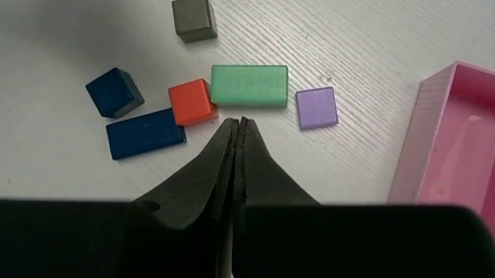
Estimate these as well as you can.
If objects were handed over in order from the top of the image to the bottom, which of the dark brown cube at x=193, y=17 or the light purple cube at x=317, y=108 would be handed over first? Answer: the dark brown cube
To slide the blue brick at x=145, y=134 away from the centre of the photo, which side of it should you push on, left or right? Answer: right
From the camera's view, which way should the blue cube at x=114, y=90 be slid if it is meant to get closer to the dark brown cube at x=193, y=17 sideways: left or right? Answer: right
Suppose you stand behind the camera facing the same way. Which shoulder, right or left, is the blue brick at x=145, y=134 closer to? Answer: left
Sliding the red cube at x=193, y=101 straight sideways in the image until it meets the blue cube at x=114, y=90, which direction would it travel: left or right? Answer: left
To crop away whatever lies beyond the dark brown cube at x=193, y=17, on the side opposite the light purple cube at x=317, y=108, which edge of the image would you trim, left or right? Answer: left
